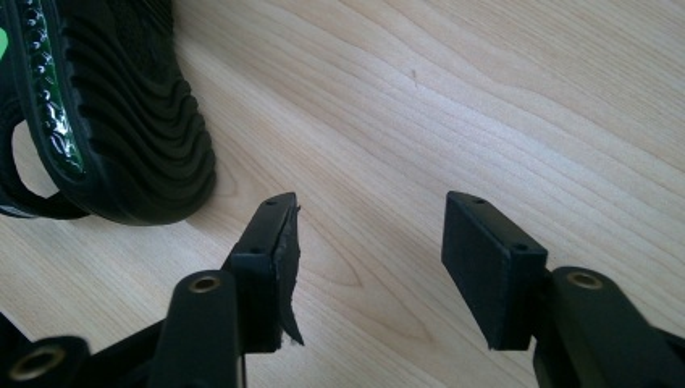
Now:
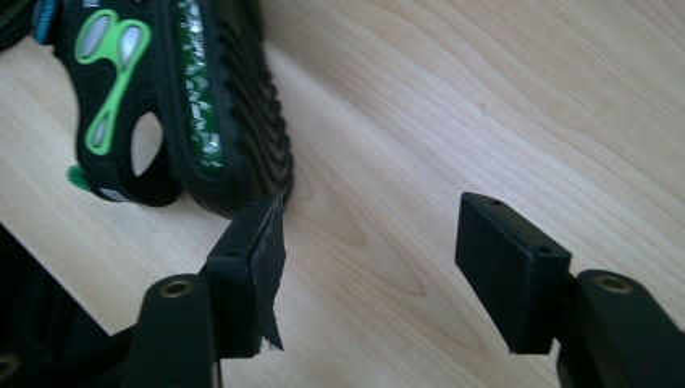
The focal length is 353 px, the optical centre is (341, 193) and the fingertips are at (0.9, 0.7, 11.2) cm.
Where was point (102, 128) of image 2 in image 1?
out of view
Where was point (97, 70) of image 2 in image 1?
out of view
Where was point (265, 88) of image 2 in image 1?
[155, 82]
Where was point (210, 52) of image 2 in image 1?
[57, 47]
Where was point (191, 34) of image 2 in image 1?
[39, 30]
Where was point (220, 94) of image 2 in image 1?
[69, 90]
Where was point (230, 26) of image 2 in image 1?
[87, 20]
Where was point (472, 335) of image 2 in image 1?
[417, 325]
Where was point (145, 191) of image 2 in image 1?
[49, 204]
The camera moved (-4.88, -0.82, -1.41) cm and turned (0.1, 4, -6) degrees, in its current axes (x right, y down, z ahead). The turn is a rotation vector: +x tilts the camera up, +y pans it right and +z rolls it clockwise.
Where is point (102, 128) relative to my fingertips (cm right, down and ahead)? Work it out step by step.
In image 1: out of view, so can't triangulate
Estimated depth ≈ 13.4 cm
Right of the camera = (x - centre x) × depth / focal length = (102 - 341) × 13.4 / 353 = -9.1 cm
Down from the camera = (y - centre y) × depth / focal length = (128 - 193) × 13.4 / 353 = -2.5 cm
From the fingertips = (right, down, depth) - fingertips = (-9.1, -2.5, 13.4) - (0.9, 0.7, 11.2) = (-10.0, -3.2, 2.2) cm
Is that point where the fingertips would close? no
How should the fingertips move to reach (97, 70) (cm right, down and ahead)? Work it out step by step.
In image 1: out of view, so can't triangulate
Estimated depth ≈ 13.5 cm
Right of the camera ≈ -9.5 cm
Down from the camera ≈ -4.8 cm
From the fingertips = (right, down, depth) - fingertips = (-9.5, -4.8, 13.5) - (0.9, 0.7, 11.2) = (-10.4, -5.5, 2.3) cm
Is that point where the fingertips would close? no
